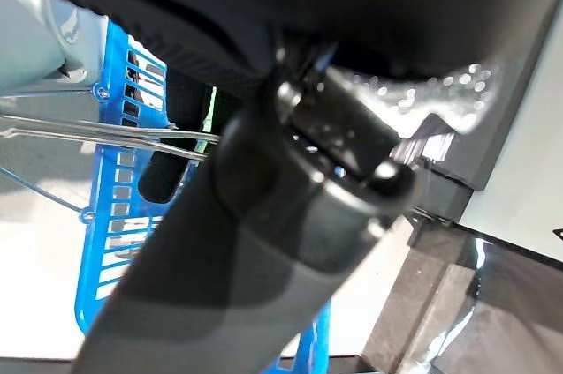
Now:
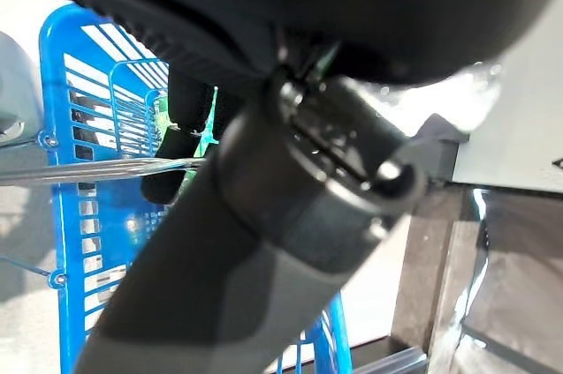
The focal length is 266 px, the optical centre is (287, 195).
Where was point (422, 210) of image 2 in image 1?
[423, 244]
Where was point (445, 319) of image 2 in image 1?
[416, 354]
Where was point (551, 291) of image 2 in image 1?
[527, 355]
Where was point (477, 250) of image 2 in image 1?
[466, 297]
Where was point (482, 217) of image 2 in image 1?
[478, 266]
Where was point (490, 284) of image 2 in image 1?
[469, 333]
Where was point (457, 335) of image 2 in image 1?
[424, 373]
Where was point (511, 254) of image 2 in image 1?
[497, 309]
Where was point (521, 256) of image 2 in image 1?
[507, 314]
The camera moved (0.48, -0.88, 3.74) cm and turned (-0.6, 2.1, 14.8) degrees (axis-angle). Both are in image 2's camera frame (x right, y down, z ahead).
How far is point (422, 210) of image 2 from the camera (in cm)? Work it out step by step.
In image 1: (423, 244)
Lens distortion: small
Without the rotation = (423, 244) rotated by (0.6, -2.1, -14.8) degrees = (418, 206)
Parallax in x = 418 - 422 = -4 px, too small to triangulate
Depth ~ 88.7 cm
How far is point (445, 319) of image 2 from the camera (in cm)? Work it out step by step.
In image 1: (416, 354)
Lens distortion: small
Without the rotation = (416, 354) rotated by (0.6, -2.1, -14.8) degrees = (438, 311)
Parallax in y = 311 - 319 = -8 px, too small to triangulate
Depth ~ 84.8 cm
